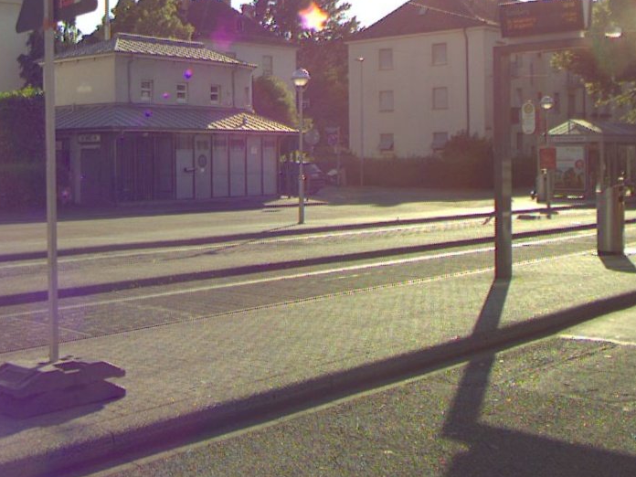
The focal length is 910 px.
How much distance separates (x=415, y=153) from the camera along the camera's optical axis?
177ft

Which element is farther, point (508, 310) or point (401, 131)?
point (401, 131)

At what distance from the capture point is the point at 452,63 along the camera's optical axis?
63163mm

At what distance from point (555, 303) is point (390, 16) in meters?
59.5

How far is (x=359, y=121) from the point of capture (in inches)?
2654

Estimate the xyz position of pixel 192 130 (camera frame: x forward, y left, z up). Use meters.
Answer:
(32.88, 4.53, 3.75)

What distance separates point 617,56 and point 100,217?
3626 cm

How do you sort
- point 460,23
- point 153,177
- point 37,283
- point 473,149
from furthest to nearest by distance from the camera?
point 460,23 → point 473,149 → point 153,177 → point 37,283

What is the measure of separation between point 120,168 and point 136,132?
5.14 ft

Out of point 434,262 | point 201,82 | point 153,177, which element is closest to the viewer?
point 434,262

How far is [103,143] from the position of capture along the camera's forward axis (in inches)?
1248

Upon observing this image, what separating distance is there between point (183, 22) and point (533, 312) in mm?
53050

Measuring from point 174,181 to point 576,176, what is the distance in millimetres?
17772

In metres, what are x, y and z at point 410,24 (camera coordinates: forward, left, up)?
(65.46, -6.23, 14.40)

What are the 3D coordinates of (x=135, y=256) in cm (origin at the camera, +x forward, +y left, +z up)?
(1459, 294, -31)

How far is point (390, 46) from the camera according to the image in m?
65.8

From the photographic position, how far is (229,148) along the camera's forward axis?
34.7m

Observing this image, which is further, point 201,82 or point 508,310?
point 201,82

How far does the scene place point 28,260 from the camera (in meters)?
13.8

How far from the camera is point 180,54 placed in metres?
34.6

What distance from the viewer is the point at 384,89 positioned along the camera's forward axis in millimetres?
66167

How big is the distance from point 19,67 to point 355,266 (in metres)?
37.8

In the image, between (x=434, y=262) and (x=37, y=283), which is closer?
(x=37, y=283)
